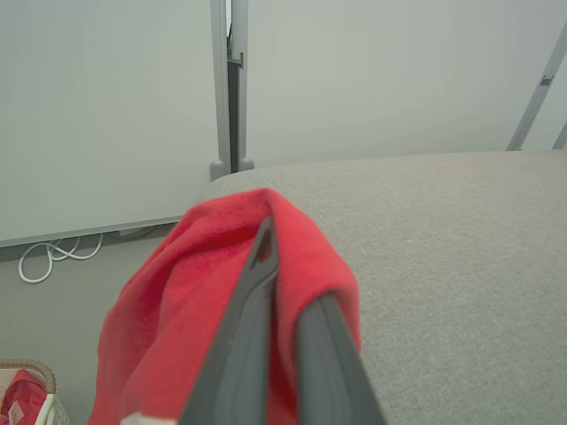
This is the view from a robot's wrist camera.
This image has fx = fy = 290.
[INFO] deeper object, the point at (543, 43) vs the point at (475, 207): point at (543, 43)
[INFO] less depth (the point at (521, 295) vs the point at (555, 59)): point at (521, 295)
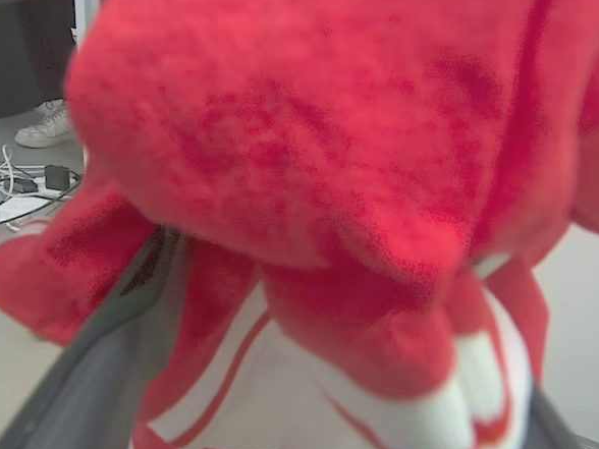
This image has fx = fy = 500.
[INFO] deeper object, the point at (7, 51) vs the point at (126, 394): point at (7, 51)
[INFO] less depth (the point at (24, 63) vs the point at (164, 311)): point at (164, 311)
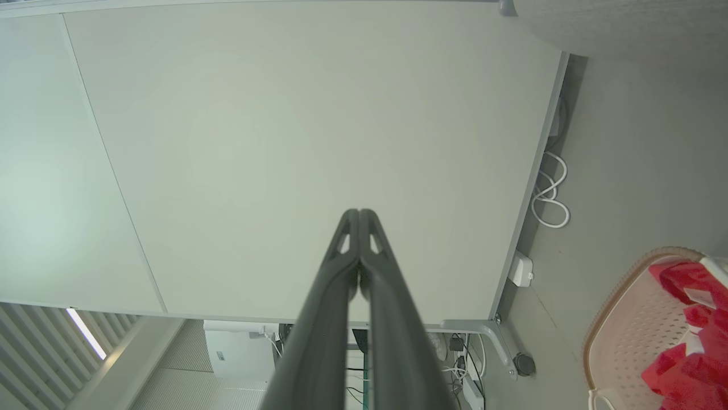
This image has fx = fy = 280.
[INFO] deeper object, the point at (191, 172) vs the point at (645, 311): point at (191, 172)
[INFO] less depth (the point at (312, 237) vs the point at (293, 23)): point at (293, 23)
